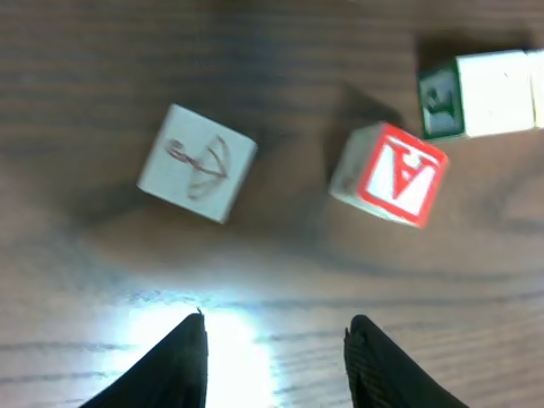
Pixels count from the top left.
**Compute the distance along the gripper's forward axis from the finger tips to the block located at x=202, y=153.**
About 0.045m

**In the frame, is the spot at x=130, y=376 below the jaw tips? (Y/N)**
Y

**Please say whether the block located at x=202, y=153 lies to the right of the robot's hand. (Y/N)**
N

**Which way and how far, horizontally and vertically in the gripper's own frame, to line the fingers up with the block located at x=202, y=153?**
Left by 0.024m, then up by 0.034m

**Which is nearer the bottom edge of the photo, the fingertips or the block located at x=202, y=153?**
The fingertips

